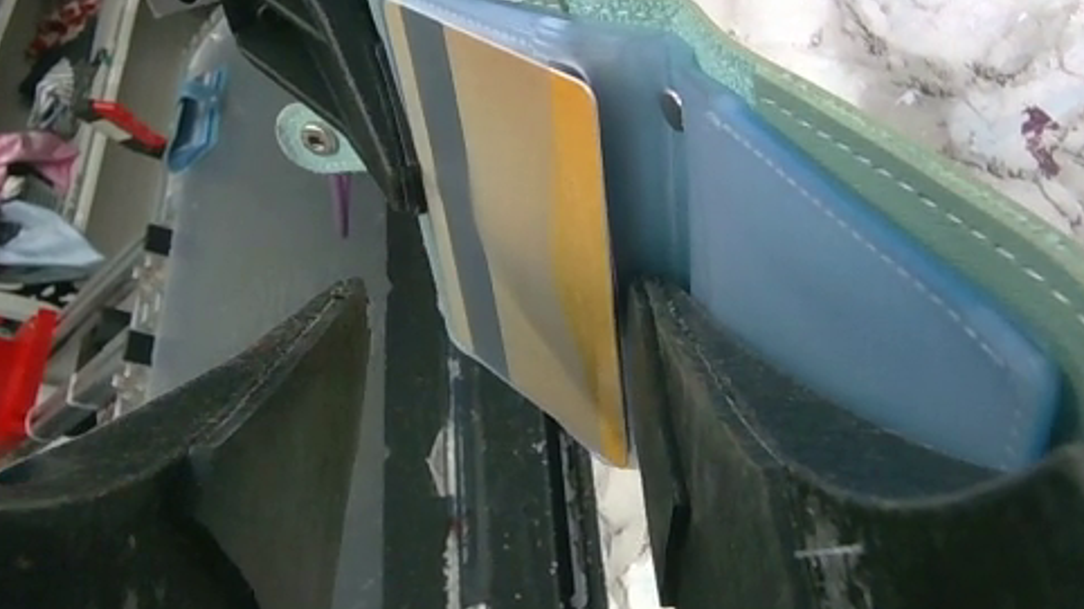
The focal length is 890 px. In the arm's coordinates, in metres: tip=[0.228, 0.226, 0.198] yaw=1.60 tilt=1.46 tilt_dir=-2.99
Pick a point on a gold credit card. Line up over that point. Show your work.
Gold credit card: at (534, 246)
Spot straight below the gripper: (553, 315)
Error right in the image ≈ 0.005 m, ignoring height (the point only appears left of the landing spot because of the viewpoint)
Error up in the image ≈ 0.009 m
Image right, in the arm's axes = (cos(yaw), sin(yaw)) = (cos(1.60), sin(1.60)) = (-0.029, 1.000)
Image up, in the arm's axes = (-sin(yaw), cos(yaw)) = (-1.000, -0.029)
Move = error right × image right + error up × image up = 0.005 × (-0.029, 1.000) + 0.009 × (-1.000, -0.029) = (-0.009, 0.005) m
Target = tip + move = (0.228, 0.226) + (-0.009, 0.005) = (0.219, 0.231) m
Distance to move = √((-0.009)² + 0.005²) = 0.010 m
Lined up already (within 0.02 m)? 0.010 < 0.02, so yes
